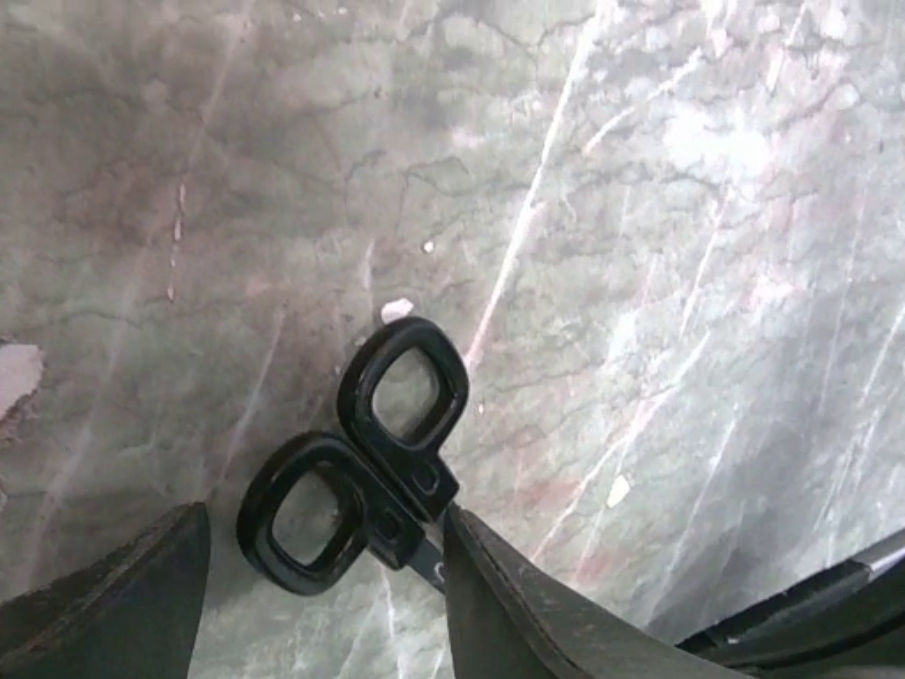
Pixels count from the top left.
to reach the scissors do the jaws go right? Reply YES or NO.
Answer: YES
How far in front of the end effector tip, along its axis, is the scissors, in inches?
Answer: 0.8 inches
